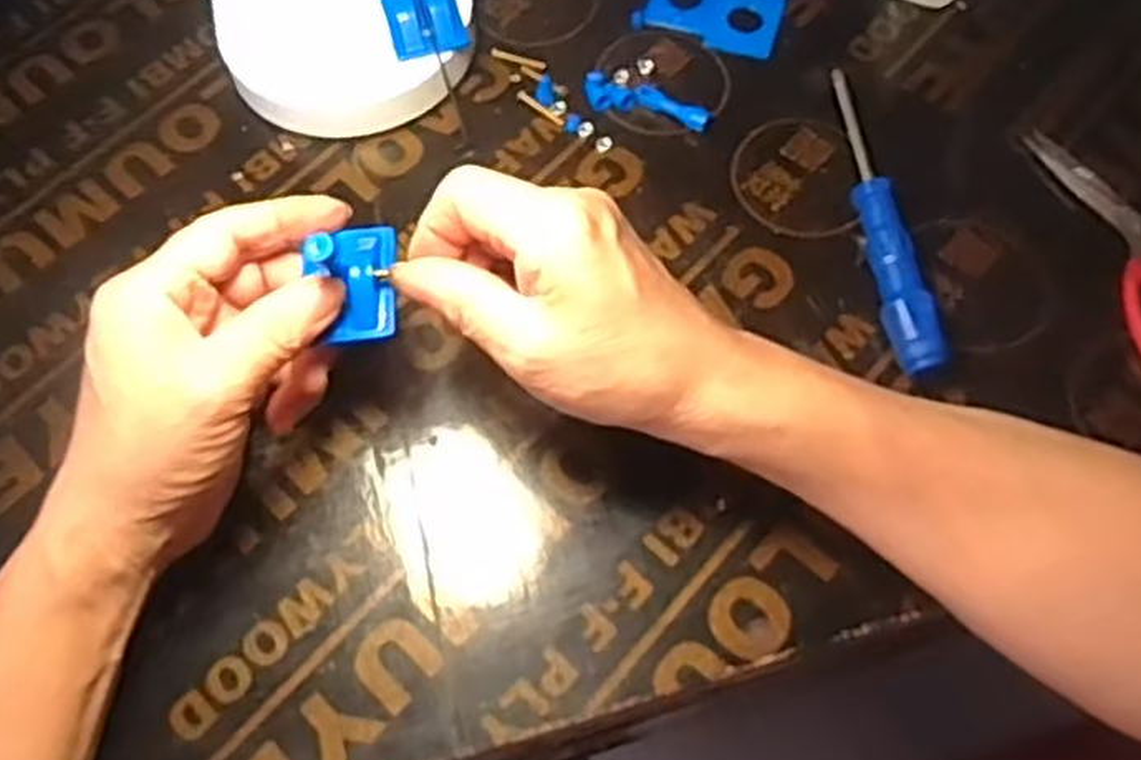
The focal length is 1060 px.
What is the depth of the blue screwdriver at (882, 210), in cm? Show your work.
Edges: (830, 72), (932, 379)
Actual span across the view ~ 13.5 cm
Apparent span = sqrt((932 - 830)**2 + (379 - 72)**2) = 324 px
Depth = focal length * actual span / apparent span = 1060 * 13.5 / 324 = 44.2 cm
